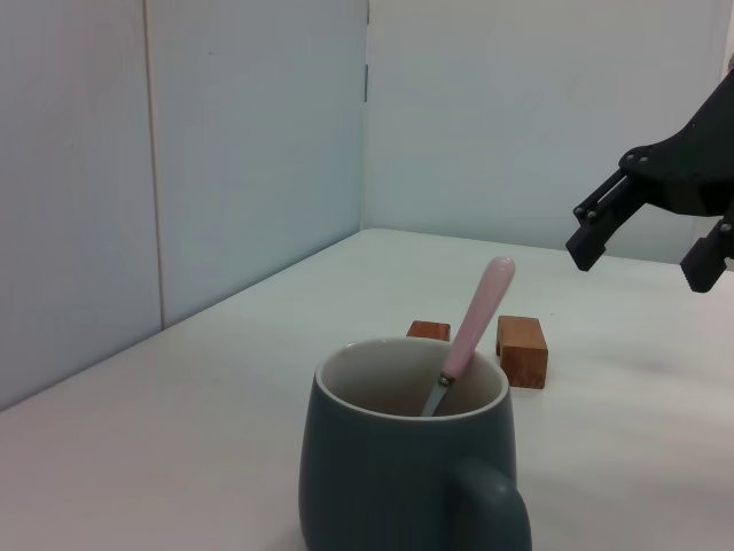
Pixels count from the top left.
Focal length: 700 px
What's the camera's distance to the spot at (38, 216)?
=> 16.7 inches, roughly.
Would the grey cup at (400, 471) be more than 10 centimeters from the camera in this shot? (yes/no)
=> yes
